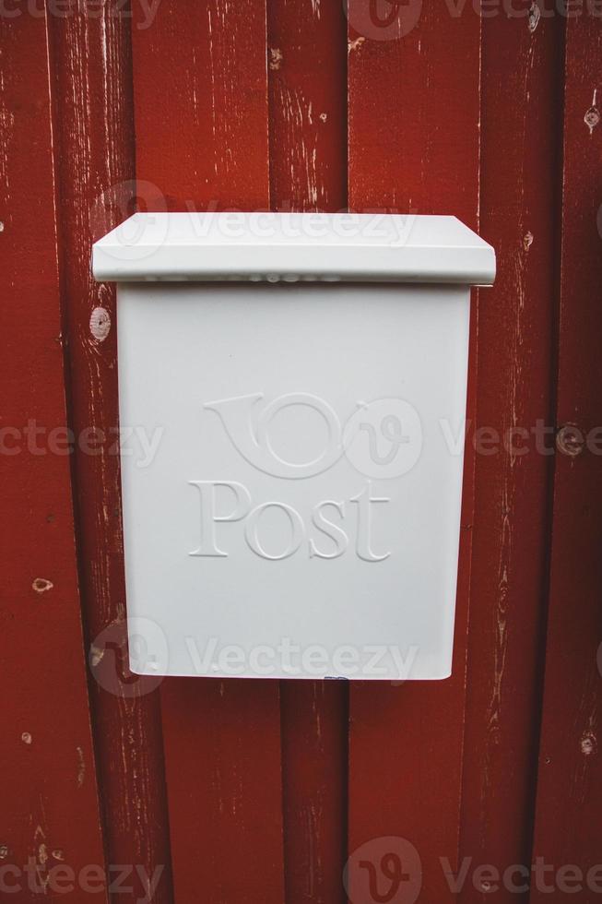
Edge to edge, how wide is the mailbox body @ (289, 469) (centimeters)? Something like 26.2 centimeters.
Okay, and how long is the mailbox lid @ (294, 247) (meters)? About 0.293 meters.
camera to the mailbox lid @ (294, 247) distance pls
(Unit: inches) It's roughly 19.5 inches from the lens.
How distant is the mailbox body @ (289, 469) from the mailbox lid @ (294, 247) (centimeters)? Around 16.6 centimeters, point to point.
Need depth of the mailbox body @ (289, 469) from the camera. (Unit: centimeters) Estimated at 52.7 centimeters.
